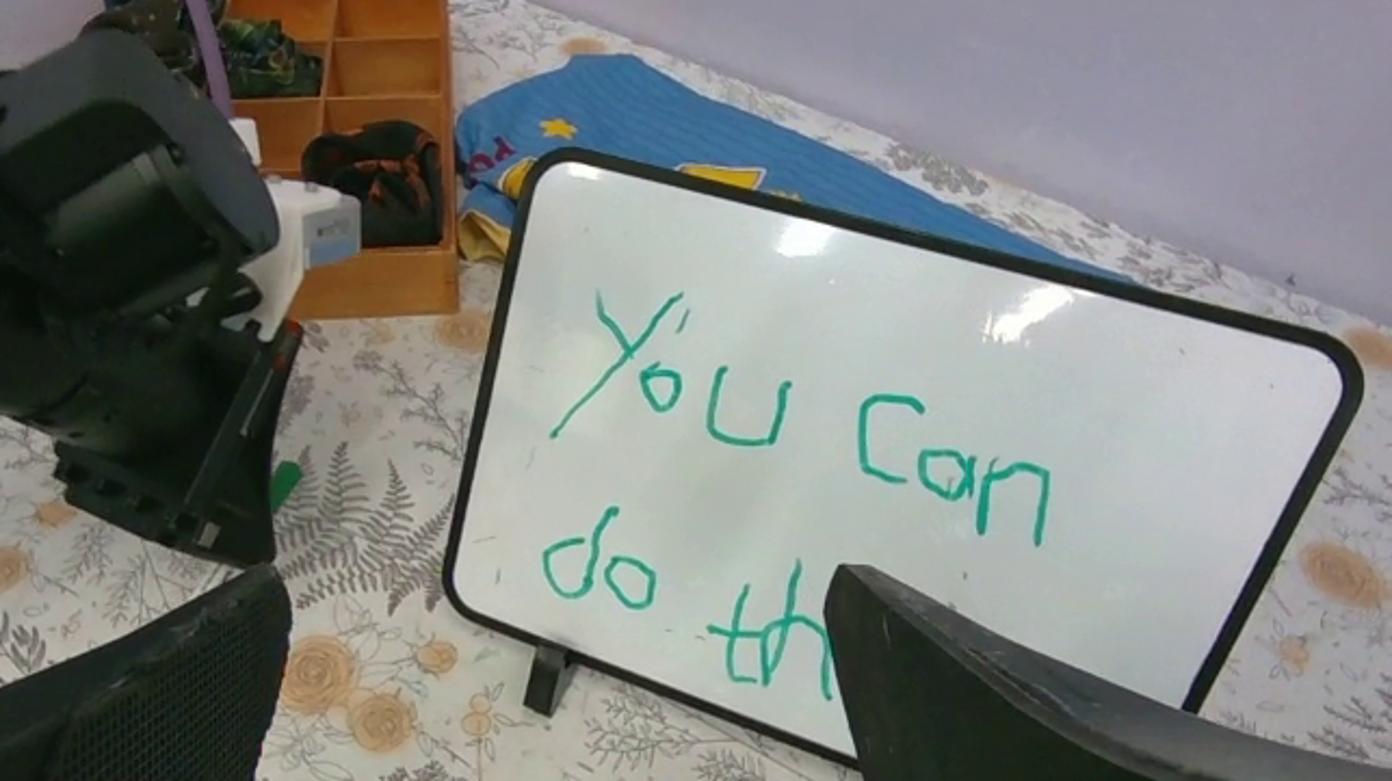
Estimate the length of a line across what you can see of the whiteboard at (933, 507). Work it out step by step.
Real span ≈ 29.7 cm
Edges: (479, 397), (1259, 587)
Apparent span = √((1259 − 479)² + (587 − 397)²) = 803 px
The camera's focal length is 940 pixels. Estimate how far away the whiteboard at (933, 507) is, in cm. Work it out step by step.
Distance = focal length × real span / apparent span = 940 × 29.7 / 803 = 34.8 cm
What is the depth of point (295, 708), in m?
0.423
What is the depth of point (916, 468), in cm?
34.9
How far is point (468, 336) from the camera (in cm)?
57.5
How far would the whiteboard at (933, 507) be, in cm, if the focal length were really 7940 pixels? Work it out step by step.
Distance = focal length × real span / apparent span = 7940 × 29.7 / 803 = 293.7 cm
